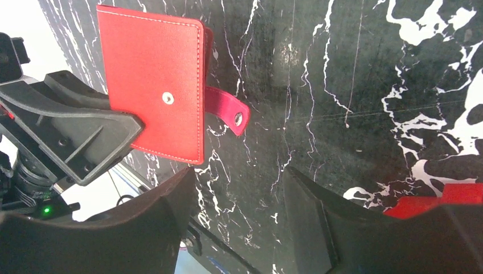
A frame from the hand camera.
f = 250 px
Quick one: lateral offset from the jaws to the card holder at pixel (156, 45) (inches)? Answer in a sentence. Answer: For the fingers to line up with the card holder at pixel (156, 45), the hand should shift 2.0 in left.
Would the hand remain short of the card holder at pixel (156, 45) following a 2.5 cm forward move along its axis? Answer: yes
